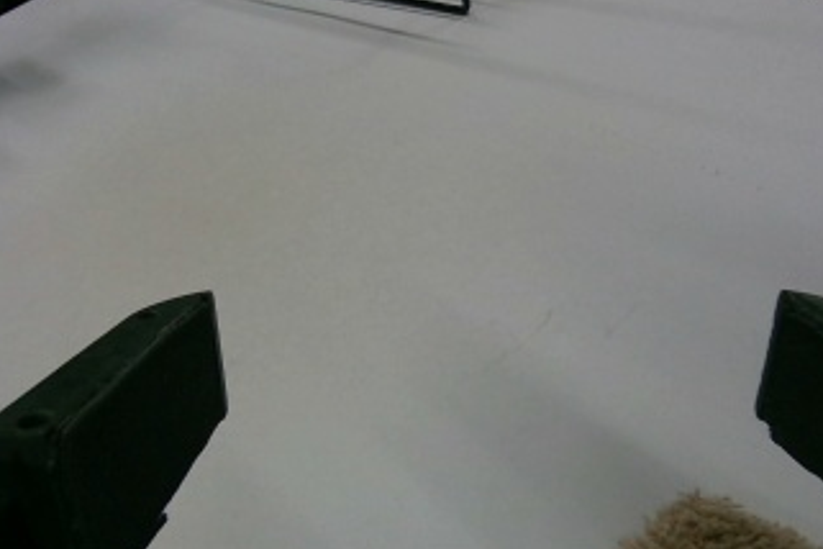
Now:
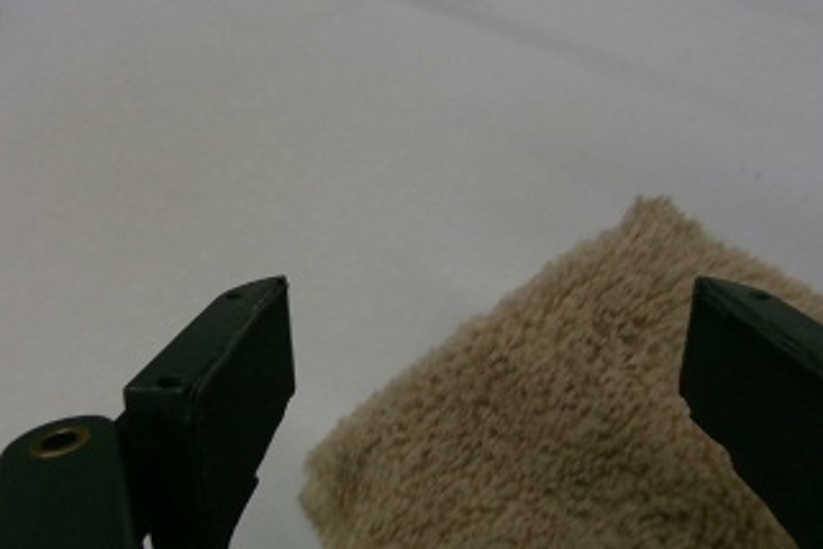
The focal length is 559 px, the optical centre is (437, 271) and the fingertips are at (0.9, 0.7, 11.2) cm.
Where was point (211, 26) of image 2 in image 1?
[250, 88]
